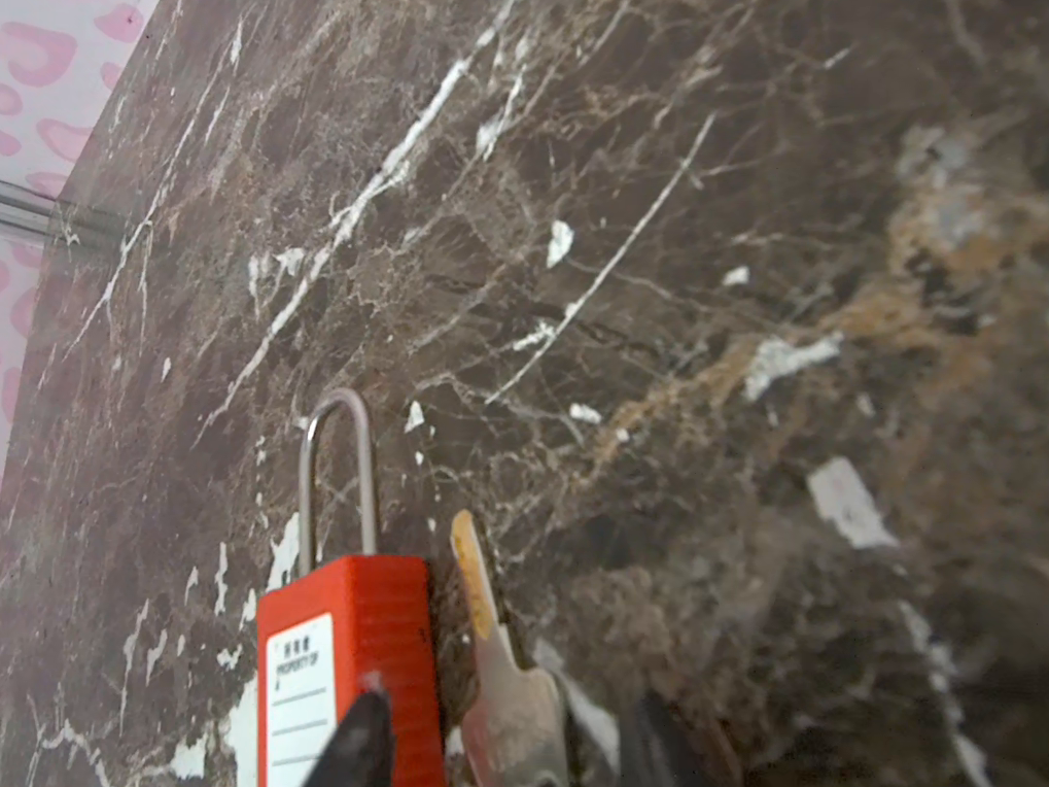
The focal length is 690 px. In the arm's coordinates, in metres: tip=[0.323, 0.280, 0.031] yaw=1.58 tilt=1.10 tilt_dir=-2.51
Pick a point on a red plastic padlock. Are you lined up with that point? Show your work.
Red plastic padlock: at (343, 626)
Where the gripper would land, going straight down: (596, 714)
Offset right in the image ≈ -0.042 m
Offset up in the image ≈ 0.011 m
Image right, in the arm's axes = (cos(yaw), sin(yaw)) = (cos(1.58), sin(1.58)) = (-0.009, 1.000)
Image up, in the arm's axes = (-sin(yaw), cos(yaw)) = (-1.000, -0.009)
Move = offset right · image right + offset up · image up = -0.042 · (-0.009, 1.000) + 0.011 · (-1.000, -0.009) = (-0.011, -0.042) m
Goal = tip + move = (0.323, 0.280) + (-0.011, -0.042) = (0.312, 0.238) m
Distance to move = √((-0.011)² + (-0.042)²) = 0.043 m
Lined up (within 0.02 m)? 0.043 ≥ 0.02, so no
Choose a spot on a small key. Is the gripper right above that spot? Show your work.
Small key: at (515, 725)
Where the gripper would land, going straight down: (596, 714)
Offset right in the image ≈ -0.017 m
Offset up in the image ≈ -0.003 m
Image right, in the arm's axes = (cos(yaw), sin(yaw)) = (cos(1.58), sin(1.58)) = (-0.009, 1.000)
Image up, in the arm's axes = (-sin(yaw), cos(yaw)) = (-1.000, -0.009)
Move = offset right · image right + offset up · image up = -0.017 · (-0.009, 1.000) + (-0.003) · (-1.000, -0.009) = (0.003, -0.017) m
Goal = tip + move = (0.323, 0.280) + (0.003, -0.017) = (0.326, 0.263) m
Distance to move = √(0.003² + (-0.017)²) = 0.017 m
Lined up (within 0.02 m)? 0.017 < 0.02, so yes
